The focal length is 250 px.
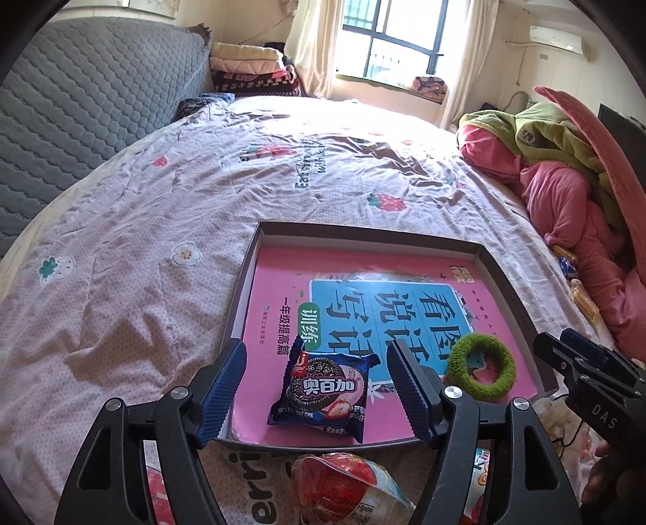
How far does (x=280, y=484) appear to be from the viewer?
0.120 m

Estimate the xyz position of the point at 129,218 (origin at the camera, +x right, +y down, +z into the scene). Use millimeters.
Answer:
(-273, -84, 276)

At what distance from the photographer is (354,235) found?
0.939 feet

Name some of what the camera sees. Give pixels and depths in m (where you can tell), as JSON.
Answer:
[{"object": "pink book", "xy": [279, 279], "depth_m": 0.250}, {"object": "grey headboard", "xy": [81, 113]}, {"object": "green fuzzy ring", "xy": [481, 370]}, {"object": "shallow dark box", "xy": [365, 233], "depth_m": 0.287}, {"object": "red-and-white snack bag", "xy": [347, 485], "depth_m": 0.089}, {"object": "blue cookie packet", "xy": [323, 396], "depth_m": 0.147}]

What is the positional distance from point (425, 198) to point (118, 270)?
1.665 feet

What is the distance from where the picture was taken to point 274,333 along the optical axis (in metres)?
0.206

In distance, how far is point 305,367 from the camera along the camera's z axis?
15.8 cm

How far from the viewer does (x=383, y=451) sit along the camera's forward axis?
14.1 centimetres

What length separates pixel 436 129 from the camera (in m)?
1.112

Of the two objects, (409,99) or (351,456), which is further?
(409,99)

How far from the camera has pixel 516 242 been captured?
1.262 feet

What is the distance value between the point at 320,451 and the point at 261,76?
187.2 centimetres

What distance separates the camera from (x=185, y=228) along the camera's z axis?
27.3 centimetres

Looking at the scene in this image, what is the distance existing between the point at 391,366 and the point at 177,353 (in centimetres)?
16.9

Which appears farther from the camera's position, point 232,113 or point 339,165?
point 232,113

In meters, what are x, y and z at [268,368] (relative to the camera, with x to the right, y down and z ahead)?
(-0.040, 0.071, 0.182)

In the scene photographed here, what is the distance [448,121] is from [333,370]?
9.902ft
